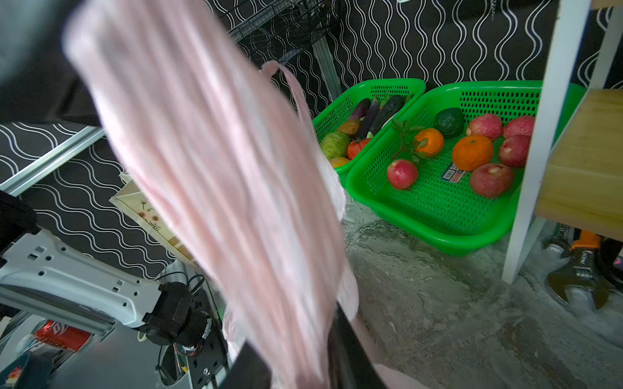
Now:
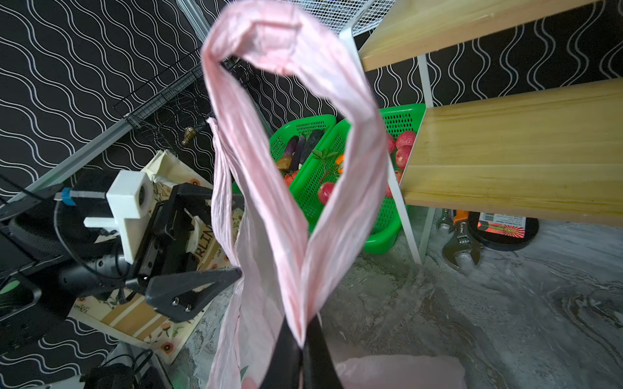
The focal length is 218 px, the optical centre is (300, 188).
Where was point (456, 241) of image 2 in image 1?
[571, 271]
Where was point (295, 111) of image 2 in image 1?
[374, 69]
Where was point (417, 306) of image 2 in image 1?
[494, 328]
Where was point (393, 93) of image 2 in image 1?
[521, 61]
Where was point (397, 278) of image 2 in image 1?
[472, 289]
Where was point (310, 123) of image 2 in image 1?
[390, 86]
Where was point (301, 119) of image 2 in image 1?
[379, 79]
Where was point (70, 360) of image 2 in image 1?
[140, 261]
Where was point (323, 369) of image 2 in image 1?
on the gripper
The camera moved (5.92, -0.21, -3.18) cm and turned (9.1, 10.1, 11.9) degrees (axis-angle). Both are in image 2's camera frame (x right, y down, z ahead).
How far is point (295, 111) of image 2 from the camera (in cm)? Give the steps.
Match in image 1: (374, 69)
Lens distortion: small, but non-square pixels can throw off triangulation
Depth by eye: about 78.7 cm
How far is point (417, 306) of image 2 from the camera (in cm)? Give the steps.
Match in image 1: (494, 328)
Lens distortion: small, but non-square pixels can throw off triangulation
Depth by eye: about 33.8 cm
